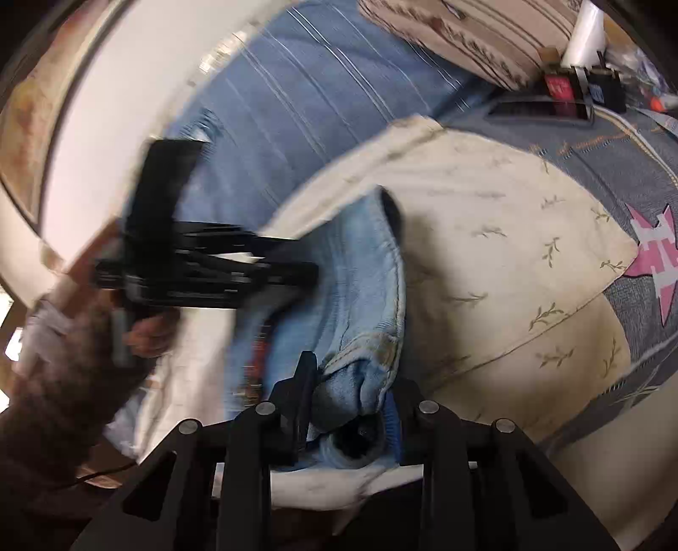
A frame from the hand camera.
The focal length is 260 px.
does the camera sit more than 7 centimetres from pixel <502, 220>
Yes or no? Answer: Yes
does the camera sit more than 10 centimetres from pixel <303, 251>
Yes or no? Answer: Yes
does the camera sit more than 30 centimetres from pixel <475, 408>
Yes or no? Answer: No
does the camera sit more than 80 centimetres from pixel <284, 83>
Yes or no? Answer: No
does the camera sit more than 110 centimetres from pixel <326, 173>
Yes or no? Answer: No
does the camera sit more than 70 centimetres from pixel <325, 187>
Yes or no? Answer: No
